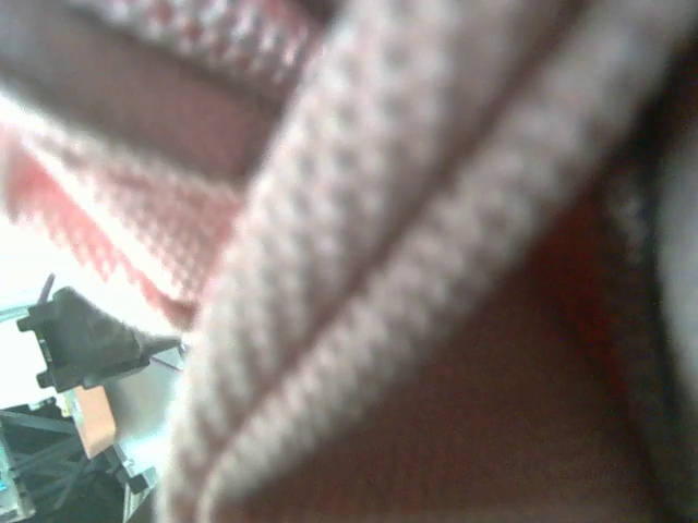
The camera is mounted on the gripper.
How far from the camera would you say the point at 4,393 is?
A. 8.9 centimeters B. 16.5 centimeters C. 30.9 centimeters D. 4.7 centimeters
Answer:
C. 30.9 centimeters
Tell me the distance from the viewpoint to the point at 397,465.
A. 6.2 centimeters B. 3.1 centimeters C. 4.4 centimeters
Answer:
A. 6.2 centimeters
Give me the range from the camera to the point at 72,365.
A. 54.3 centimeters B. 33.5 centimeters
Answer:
B. 33.5 centimeters
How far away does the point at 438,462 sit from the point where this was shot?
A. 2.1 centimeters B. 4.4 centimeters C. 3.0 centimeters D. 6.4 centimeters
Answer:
D. 6.4 centimeters
